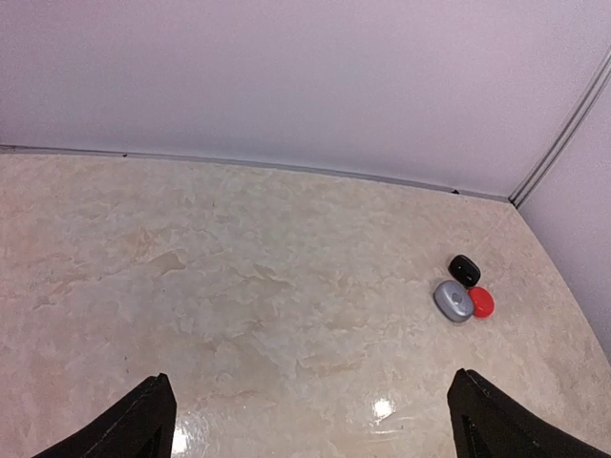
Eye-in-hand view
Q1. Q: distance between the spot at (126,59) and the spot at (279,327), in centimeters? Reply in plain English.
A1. That's roughly 40.5 cm.

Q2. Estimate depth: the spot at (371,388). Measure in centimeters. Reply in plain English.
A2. Maybe 32.2 cm.

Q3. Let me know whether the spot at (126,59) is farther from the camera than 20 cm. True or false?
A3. true

